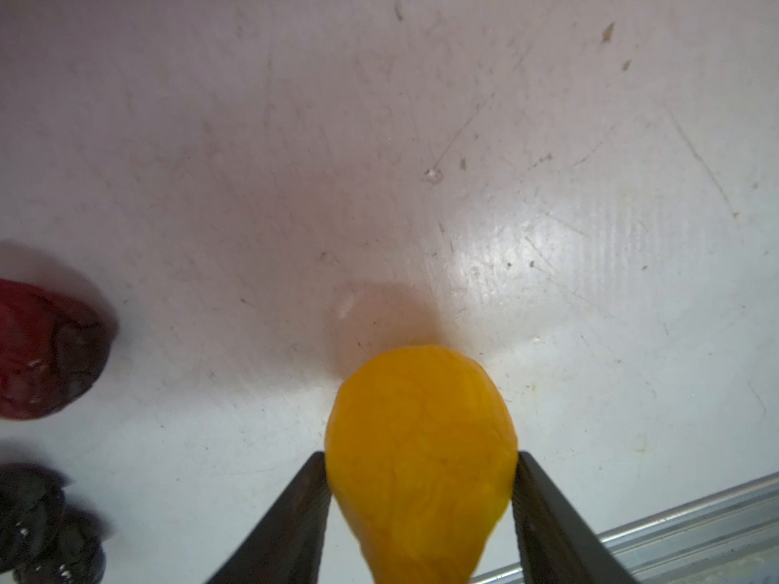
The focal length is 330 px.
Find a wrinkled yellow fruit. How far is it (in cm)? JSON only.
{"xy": [422, 441], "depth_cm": 7.4}
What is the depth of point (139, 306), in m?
0.097
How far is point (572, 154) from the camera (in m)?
0.095
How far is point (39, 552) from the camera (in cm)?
10.8
